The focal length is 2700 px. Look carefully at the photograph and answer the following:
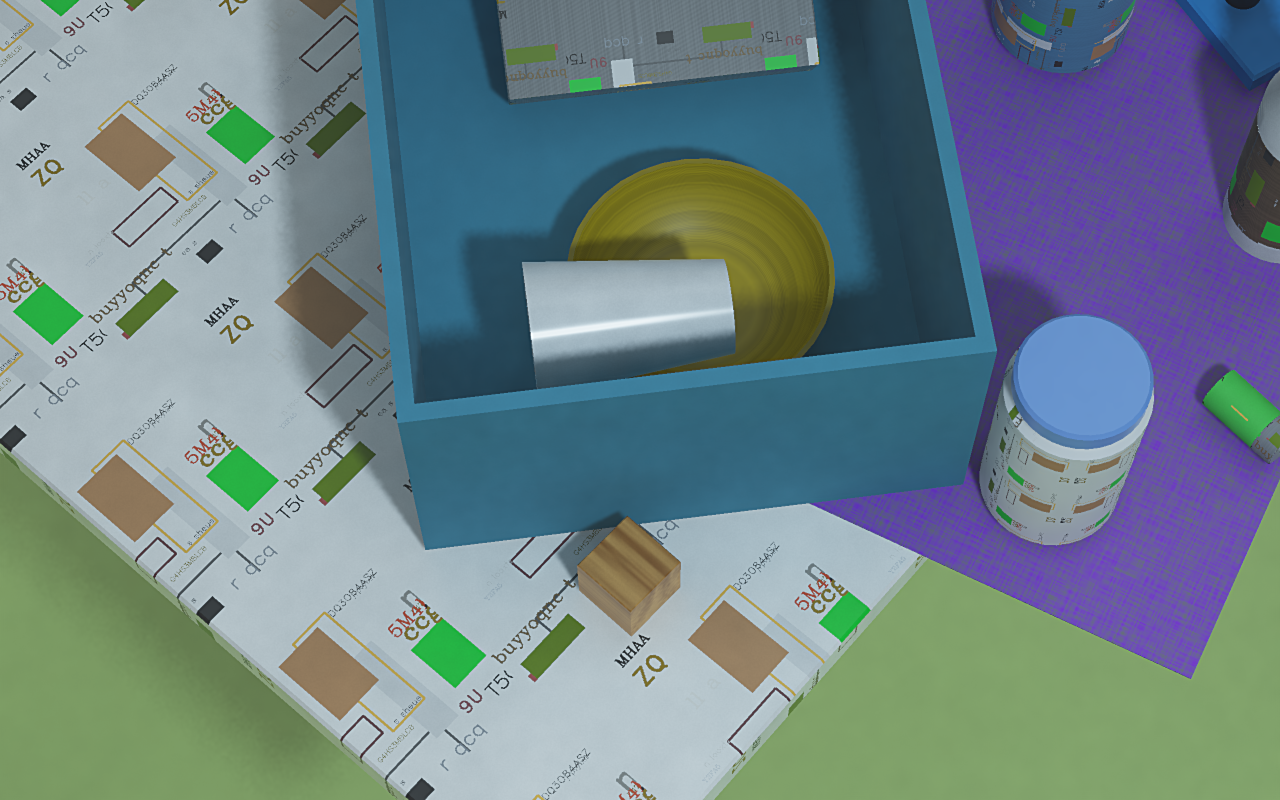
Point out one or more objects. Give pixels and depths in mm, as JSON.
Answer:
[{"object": "cup", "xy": [625, 317], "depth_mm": 1426}]

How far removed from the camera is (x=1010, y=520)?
4.819 feet

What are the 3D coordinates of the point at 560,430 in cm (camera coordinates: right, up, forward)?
(-4.0, -1.5, 136.4)

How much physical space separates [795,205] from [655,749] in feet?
1.048

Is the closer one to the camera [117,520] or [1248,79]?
[117,520]

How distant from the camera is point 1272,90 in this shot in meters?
1.459

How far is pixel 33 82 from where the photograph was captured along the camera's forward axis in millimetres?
1615

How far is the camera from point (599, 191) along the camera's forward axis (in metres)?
1.576

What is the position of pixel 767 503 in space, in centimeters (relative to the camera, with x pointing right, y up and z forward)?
(7.0, -5.7, 148.8)

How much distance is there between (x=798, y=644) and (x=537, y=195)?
312 mm

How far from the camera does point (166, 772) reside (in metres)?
2.311

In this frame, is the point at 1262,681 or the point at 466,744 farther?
the point at 1262,681

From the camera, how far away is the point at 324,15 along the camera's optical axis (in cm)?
163.3

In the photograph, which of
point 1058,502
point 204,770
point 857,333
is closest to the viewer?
point 1058,502

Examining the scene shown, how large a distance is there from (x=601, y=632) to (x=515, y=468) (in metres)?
0.120

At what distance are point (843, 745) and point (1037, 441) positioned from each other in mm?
981

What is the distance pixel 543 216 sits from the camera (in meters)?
1.569

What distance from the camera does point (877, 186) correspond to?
1.576m
